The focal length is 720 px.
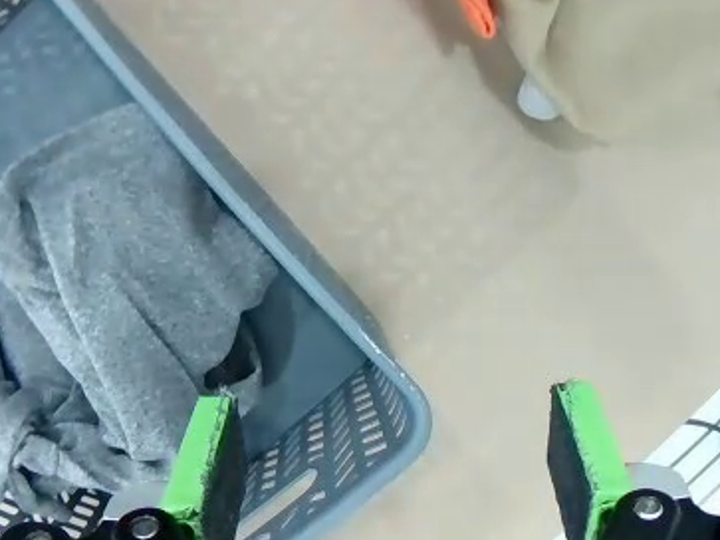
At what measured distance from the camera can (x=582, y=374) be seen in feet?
1.35

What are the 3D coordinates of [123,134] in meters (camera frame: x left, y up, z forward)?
(0.116, 0.065, 0.336)

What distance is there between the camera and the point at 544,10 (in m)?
0.31

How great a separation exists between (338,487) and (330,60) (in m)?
0.22

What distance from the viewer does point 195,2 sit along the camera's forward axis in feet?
1.20

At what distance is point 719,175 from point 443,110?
0.17 meters

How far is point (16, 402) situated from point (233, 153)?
17.2 centimetres

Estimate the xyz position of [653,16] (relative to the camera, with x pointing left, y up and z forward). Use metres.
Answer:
(-0.140, 0.118, 0.307)

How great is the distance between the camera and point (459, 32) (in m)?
0.37

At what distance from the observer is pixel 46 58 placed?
0.36m

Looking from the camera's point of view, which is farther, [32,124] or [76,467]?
[32,124]

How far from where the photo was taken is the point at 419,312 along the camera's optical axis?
0.40m

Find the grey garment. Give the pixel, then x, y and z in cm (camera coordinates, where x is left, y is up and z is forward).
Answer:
(104, 296), at (11.3, -1.3, 30.4)

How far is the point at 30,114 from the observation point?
0.37 metres

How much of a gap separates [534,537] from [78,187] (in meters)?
0.34

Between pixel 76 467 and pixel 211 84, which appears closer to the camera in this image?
pixel 76 467

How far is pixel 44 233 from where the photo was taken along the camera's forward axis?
299 mm

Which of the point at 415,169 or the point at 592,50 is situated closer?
the point at 592,50
